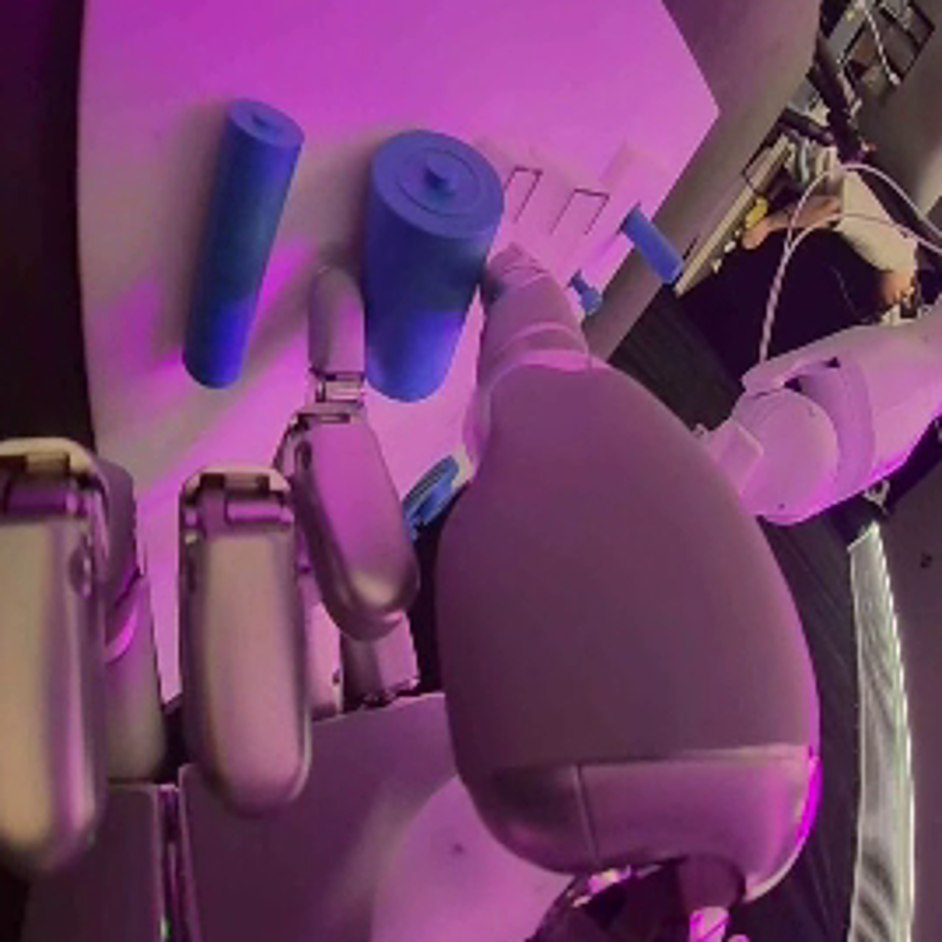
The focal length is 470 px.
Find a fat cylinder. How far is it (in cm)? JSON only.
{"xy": [428, 267], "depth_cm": 11.1}
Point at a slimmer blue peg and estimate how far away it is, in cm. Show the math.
Pixel: (236, 243)
Endpoints: (207, 383), (268, 106)
Apparent size = √((268 - 207)² + (383 - 106)²) = 284 px
Real size ≈ 4.8 cm
Distance from the camera = focal length × real size / apparent size = 470 × 4.8 / 284 = 7.9 cm
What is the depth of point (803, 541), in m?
2.039
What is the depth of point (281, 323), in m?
0.127
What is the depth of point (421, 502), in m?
0.368
